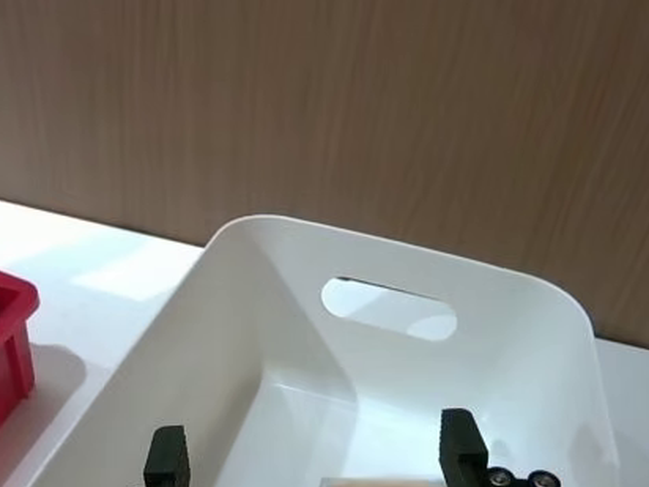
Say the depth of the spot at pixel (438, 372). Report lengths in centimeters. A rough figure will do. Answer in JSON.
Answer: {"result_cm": 37}
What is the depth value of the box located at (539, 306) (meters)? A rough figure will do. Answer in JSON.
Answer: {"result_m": 0.33}
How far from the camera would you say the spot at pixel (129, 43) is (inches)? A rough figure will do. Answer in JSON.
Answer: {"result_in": 17}
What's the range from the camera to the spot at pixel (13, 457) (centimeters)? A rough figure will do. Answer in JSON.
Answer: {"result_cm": 33}
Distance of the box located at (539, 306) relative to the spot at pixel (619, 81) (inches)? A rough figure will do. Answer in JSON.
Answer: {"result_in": 6}
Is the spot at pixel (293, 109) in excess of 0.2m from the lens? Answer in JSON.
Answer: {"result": true}
